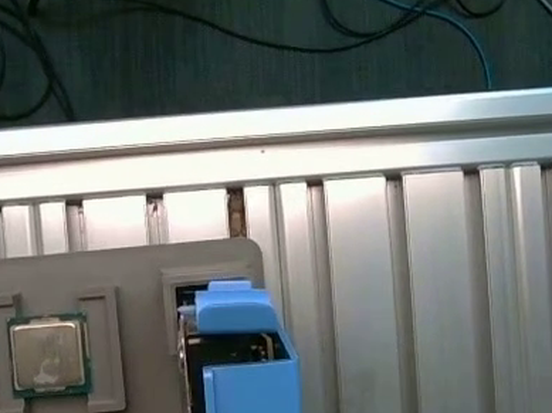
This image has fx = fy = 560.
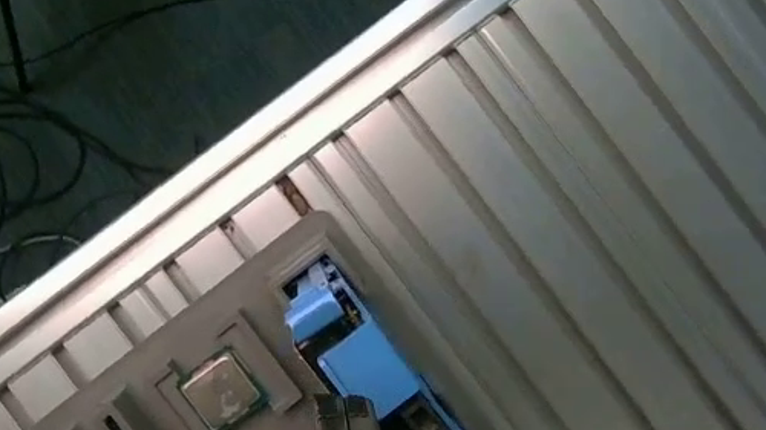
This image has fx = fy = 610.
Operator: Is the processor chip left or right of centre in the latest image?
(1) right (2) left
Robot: 2
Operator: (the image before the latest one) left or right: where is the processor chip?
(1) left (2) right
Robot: 1
